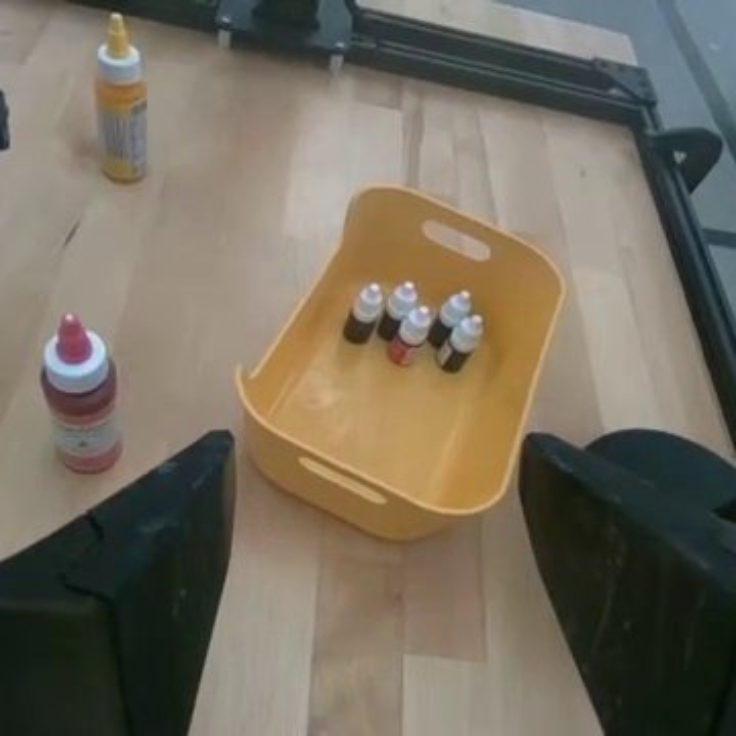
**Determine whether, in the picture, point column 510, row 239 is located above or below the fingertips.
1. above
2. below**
1.

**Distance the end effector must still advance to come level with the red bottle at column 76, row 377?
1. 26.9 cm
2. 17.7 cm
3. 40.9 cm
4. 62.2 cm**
2.

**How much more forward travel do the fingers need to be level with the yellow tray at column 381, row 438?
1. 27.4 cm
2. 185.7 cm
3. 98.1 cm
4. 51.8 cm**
1.

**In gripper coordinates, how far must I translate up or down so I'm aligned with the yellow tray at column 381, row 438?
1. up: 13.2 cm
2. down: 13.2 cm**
2.

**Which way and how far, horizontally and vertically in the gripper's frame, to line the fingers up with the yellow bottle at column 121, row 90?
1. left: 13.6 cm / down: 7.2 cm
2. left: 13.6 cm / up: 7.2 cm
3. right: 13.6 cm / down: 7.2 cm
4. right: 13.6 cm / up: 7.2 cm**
2.

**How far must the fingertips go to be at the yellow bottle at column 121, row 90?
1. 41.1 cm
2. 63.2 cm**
1.

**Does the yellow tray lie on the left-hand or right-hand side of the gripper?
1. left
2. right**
2.

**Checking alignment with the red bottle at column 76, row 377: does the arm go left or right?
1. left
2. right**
1.

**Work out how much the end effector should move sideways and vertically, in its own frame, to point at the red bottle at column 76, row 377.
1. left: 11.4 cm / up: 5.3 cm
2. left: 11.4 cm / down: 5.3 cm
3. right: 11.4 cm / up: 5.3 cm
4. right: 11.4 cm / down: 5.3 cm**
2.

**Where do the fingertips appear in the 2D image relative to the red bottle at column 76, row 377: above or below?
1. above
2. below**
2.

